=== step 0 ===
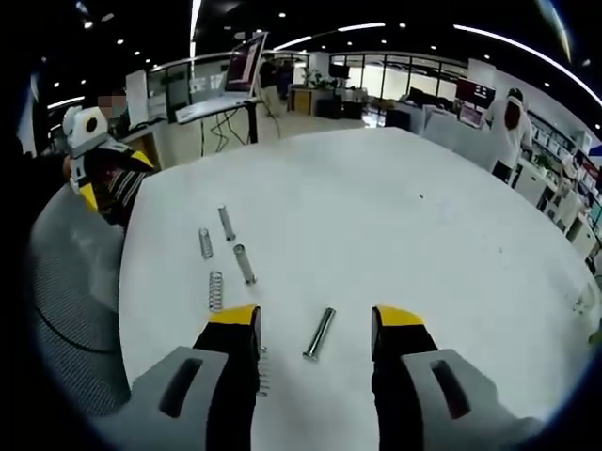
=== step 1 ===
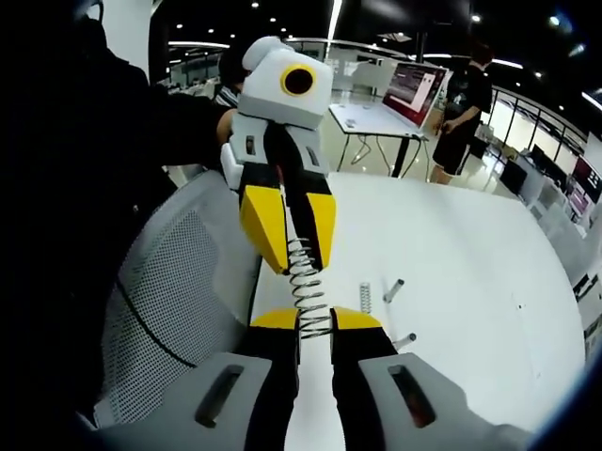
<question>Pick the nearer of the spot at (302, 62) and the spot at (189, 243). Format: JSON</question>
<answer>{"estimate": "spot at (302, 62)"}</answer>
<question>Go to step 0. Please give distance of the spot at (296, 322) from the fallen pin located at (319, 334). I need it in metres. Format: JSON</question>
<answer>{"estimate_m": 0.028}</answer>
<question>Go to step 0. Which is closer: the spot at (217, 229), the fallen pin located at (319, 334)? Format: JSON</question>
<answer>{"estimate": "fallen pin located at (319, 334)"}</answer>
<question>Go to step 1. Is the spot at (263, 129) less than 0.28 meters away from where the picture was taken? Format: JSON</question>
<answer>{"estimate": true}</answer>
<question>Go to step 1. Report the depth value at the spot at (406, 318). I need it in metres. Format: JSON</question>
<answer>{"estimate_m": 0.270}</answer>
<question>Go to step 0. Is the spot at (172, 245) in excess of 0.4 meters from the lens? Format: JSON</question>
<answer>{"estimate": false}</answer>
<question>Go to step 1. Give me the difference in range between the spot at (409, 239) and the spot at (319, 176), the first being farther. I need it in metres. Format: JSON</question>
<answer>{"estimate_m": 0.257}</answer>
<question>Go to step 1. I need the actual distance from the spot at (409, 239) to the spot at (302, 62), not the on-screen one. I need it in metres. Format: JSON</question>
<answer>{"estimate_m": 0.396}</answer>
